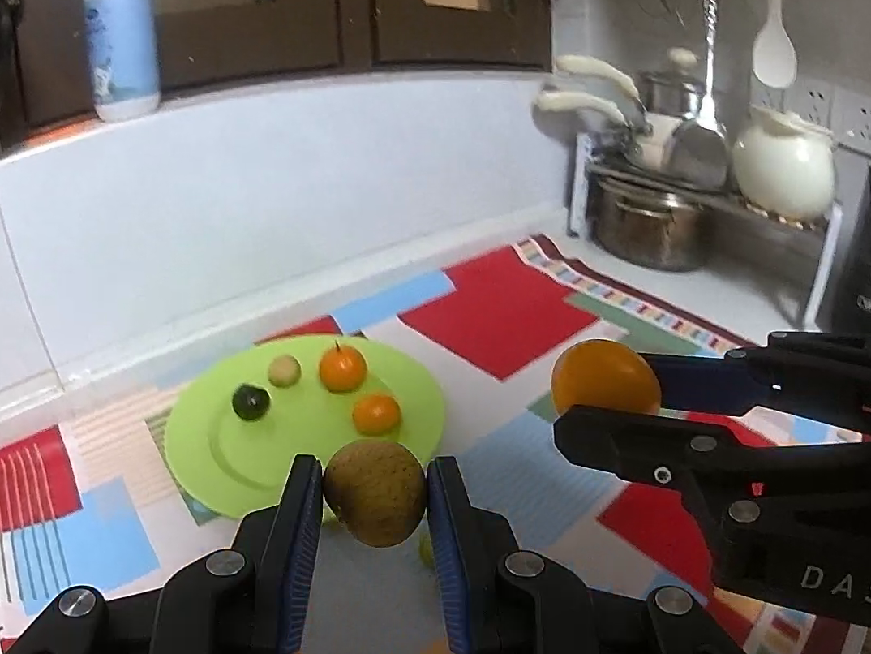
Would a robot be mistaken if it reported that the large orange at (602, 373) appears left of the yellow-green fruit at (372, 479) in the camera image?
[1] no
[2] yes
2
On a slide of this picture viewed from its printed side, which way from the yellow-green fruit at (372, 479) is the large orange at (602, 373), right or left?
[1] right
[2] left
1
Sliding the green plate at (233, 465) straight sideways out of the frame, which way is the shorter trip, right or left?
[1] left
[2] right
1
